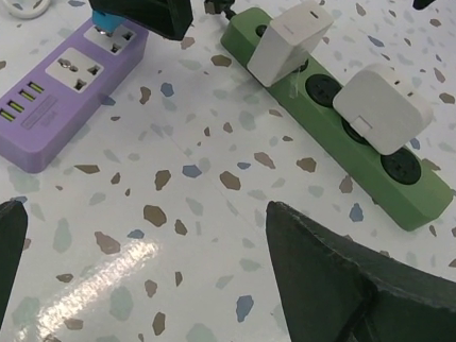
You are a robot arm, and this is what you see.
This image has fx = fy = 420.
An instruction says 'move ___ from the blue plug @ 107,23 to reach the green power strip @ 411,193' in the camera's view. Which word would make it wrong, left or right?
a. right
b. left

b

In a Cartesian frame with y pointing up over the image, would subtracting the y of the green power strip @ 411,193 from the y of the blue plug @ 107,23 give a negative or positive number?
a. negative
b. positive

b

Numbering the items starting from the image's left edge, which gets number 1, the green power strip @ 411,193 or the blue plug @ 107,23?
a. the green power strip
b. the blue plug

b

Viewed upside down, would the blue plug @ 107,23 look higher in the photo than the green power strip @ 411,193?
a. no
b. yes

a

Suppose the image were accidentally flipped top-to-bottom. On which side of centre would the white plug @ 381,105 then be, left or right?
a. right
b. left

a

